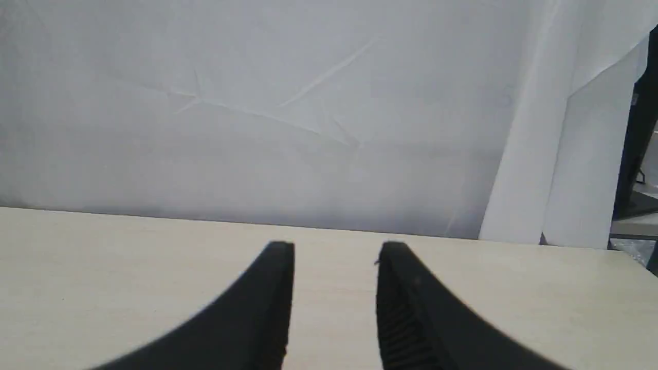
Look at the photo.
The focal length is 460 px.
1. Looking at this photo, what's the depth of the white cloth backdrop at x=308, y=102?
Maybe 66 cm.
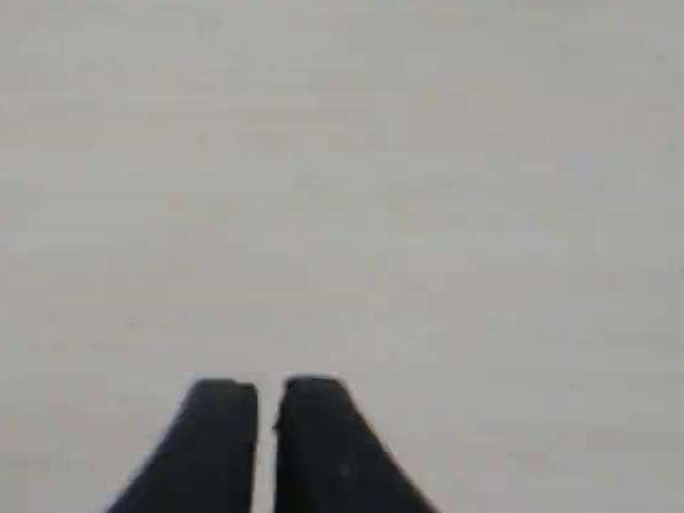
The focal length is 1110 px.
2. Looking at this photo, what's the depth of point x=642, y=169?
Maybe 53 cm.
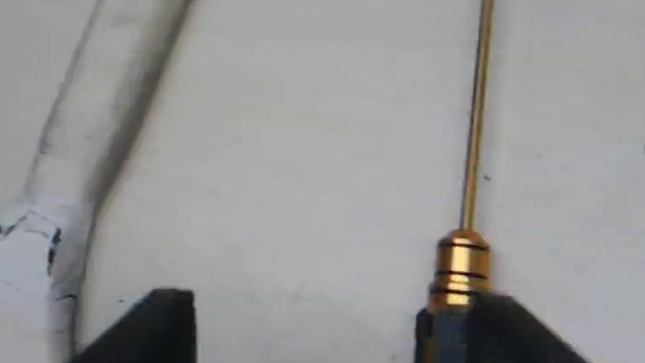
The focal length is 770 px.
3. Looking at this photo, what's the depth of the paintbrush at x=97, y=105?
Maybe 22 cm.
